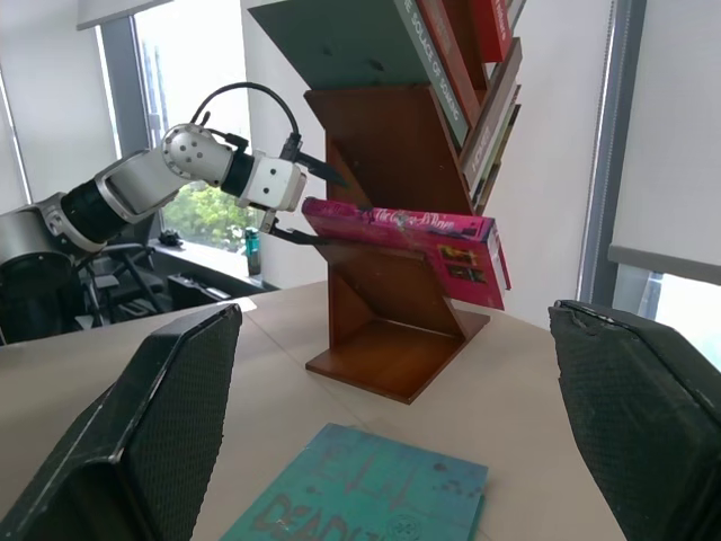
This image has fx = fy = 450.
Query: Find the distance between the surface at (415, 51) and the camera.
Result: 379 mm
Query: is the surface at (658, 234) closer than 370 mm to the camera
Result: no
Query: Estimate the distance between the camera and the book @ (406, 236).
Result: 456 mm
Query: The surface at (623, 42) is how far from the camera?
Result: 717 mm
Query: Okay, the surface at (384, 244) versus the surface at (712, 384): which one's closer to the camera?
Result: the surface at (712, 384)
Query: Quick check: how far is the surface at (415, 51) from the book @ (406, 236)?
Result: 172 mm
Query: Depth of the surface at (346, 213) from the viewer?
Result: 491 mm
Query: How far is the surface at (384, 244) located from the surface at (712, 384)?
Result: 429 mm
